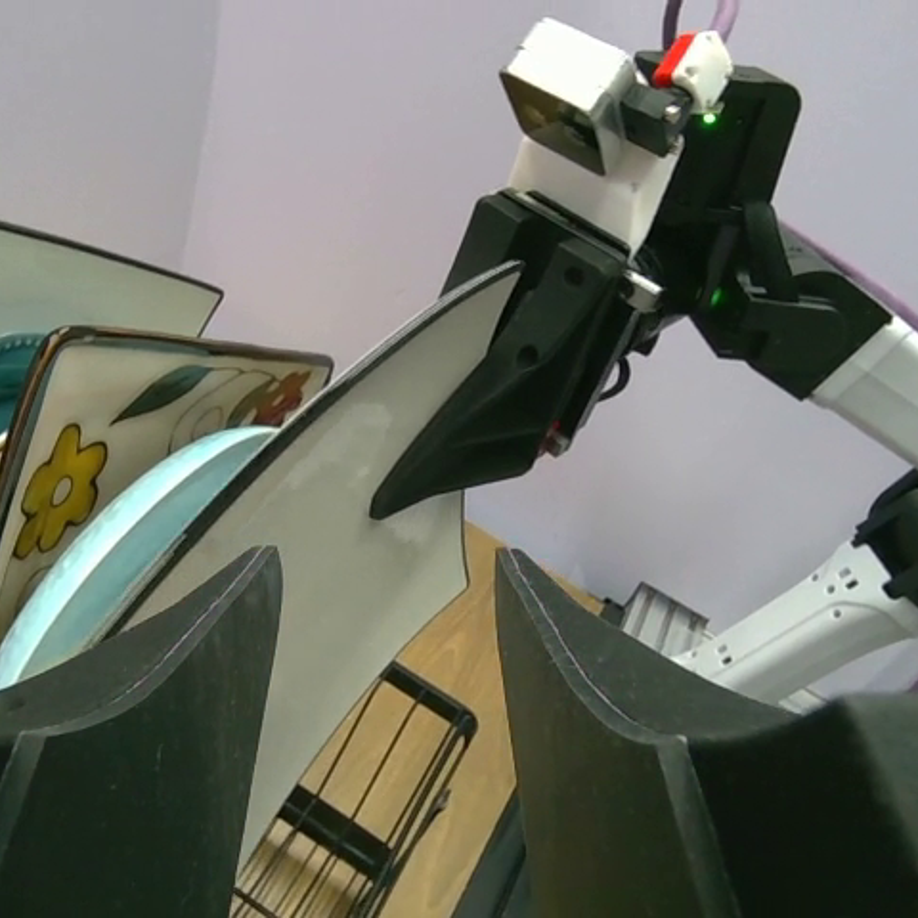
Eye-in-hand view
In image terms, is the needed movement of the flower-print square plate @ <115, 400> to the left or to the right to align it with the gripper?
right
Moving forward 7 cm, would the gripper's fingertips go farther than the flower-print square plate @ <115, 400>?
No.
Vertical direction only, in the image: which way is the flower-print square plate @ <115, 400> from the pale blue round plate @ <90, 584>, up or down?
up
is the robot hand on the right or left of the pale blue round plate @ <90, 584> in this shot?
right
